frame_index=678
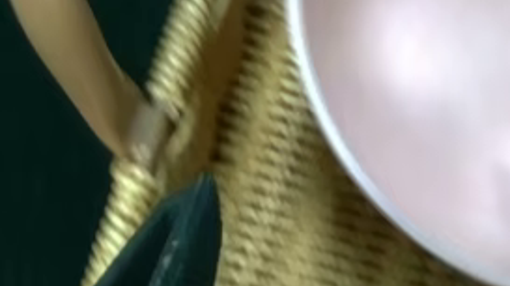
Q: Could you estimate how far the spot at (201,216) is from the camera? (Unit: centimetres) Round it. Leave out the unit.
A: 11
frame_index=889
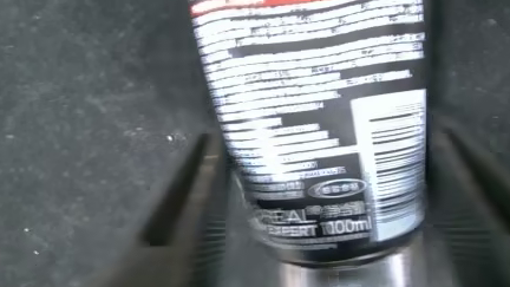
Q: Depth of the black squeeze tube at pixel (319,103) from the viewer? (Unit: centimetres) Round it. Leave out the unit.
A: 8
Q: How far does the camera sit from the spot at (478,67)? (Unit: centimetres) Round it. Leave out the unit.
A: 11
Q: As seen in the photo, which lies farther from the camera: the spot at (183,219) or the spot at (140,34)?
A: spot at (140,34)
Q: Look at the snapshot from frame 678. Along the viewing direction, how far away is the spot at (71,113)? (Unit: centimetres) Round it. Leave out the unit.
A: 22
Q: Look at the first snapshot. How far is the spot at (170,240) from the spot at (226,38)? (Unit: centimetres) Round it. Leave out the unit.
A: 10
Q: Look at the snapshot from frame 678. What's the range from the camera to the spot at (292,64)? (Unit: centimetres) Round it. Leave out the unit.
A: 22
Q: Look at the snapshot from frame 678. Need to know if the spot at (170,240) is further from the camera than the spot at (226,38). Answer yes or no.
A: no
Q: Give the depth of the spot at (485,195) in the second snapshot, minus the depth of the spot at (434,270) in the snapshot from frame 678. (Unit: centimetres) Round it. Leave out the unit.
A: -12
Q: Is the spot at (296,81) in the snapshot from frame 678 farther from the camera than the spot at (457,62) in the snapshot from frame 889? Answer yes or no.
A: yes
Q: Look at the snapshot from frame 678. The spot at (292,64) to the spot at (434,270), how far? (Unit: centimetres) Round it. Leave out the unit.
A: 9
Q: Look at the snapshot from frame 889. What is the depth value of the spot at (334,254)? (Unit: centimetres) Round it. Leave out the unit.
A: 9
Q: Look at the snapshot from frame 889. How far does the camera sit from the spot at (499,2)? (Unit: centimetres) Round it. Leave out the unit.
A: 10
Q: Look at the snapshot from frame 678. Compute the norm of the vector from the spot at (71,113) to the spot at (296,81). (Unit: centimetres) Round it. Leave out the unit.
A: 8
